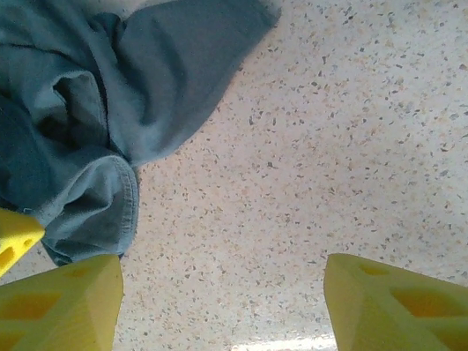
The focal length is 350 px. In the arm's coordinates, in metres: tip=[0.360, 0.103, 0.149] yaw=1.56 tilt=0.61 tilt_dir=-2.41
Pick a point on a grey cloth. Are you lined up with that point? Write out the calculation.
Grey cloth: pixel (58, 100)
Where the gripper would land if it went straight down: (315, 191)
Error right in the image ≈ -0.175 m
Error up in the image ≈ 0.063 m
Image right, in the arm's axes = (cos(yaw), sin(yaw)) = (cos(1.56), sin(1.56)) = (0.011, 1.000)
Image up, in the arm's axes = (-sin(yaw), cos(yaw)) = (-1.000, 0.011)
Move = error right · image right + error up · image up = -0.175 · (0.011, 1.000) + 0.063 · (-1.000, 0.011) = (-0.065, -0.174) m
Goal = tip + move = (0.360, 0.103) + (-0.065, -0.174) = (0.295, -0.071) m
Distance to move = √((-0.065)² + (-0.174)²) = 0.186 m
Lined up (within 0.02 m)? 0.186 ≥ 0.02, so no
